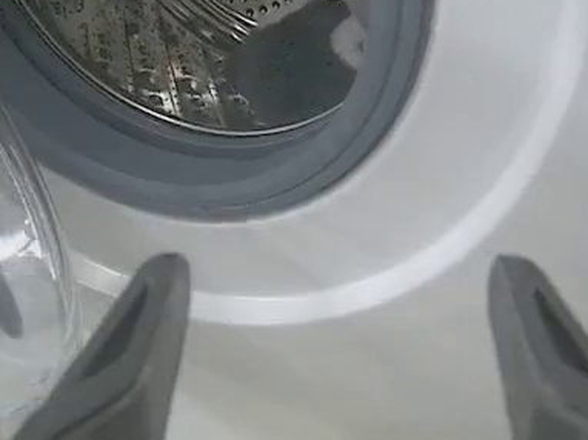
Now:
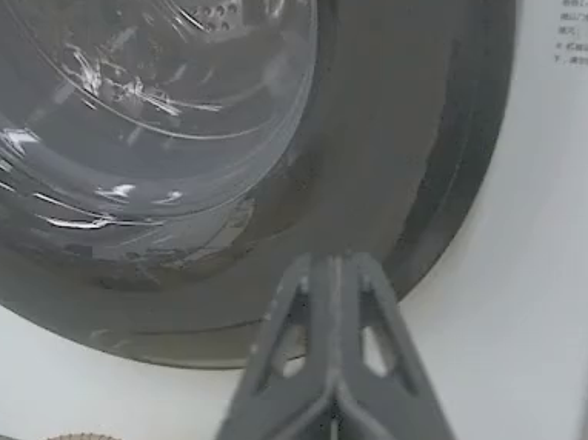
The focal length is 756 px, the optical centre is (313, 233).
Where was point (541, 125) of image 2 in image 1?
out of view
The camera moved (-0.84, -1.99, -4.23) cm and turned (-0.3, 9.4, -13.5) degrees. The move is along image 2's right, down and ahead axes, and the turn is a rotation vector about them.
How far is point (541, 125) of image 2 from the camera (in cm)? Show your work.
Match in image 1: out of view, so can't triangulate
Estimated depth ≈ 37.2 cm
